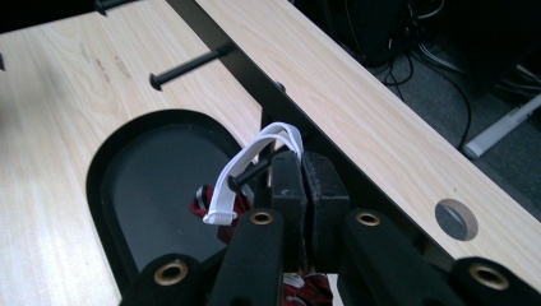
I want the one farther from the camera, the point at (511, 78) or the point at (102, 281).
The point at (511, 78).
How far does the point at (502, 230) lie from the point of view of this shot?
Approx. 311 millimetres.
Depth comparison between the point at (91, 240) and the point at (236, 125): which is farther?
The point at (236, 125).
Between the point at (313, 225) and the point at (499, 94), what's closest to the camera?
The point at (313, 225).
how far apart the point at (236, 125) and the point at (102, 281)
Approx. 213 millimetres.
